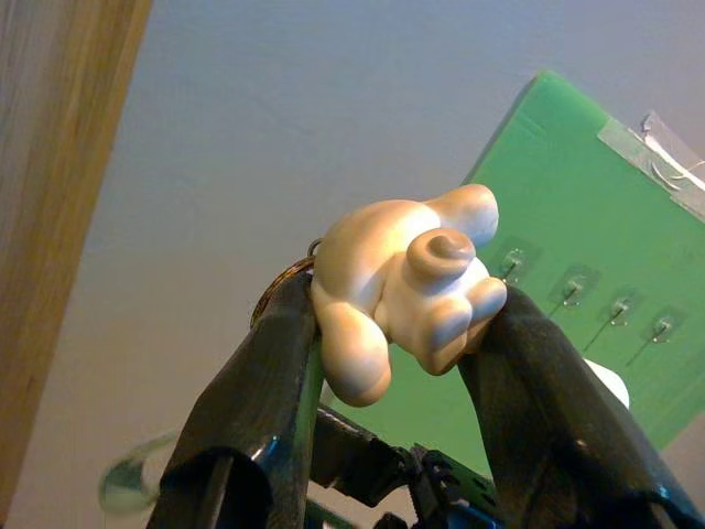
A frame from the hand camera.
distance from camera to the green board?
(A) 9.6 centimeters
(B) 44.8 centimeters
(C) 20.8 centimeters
(B)

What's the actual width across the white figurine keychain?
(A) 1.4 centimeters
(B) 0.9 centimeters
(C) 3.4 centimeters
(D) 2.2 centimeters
(C)

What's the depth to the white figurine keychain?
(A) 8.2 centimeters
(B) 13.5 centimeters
(A)

